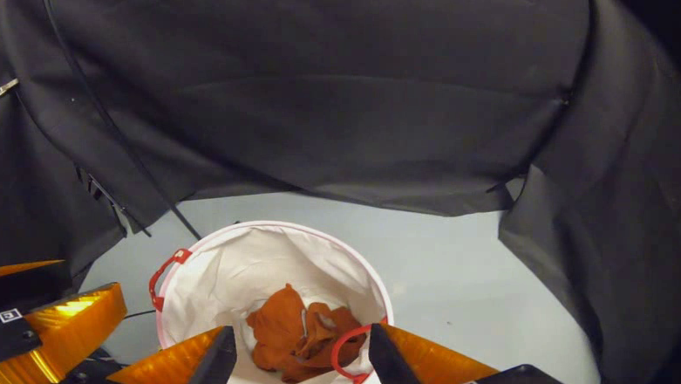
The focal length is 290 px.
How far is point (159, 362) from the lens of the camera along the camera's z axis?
77 mm

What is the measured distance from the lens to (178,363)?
0.081 metres

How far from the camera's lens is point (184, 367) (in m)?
0.079

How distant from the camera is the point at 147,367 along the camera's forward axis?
70 millimetres
